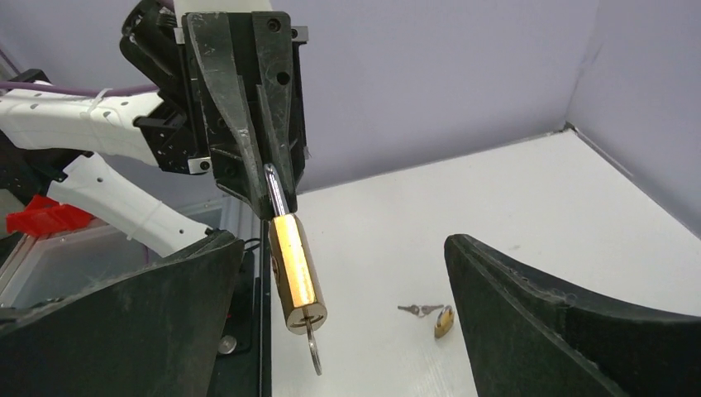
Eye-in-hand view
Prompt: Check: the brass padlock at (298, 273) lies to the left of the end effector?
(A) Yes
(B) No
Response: A

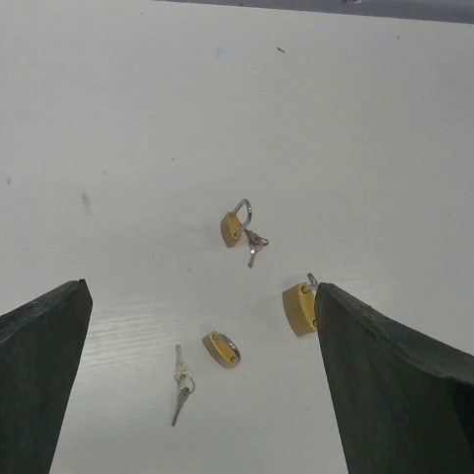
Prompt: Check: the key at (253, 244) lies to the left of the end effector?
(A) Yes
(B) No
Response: B

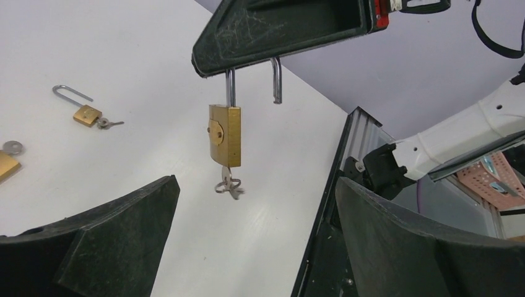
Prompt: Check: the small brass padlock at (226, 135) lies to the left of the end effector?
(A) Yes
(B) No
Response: A

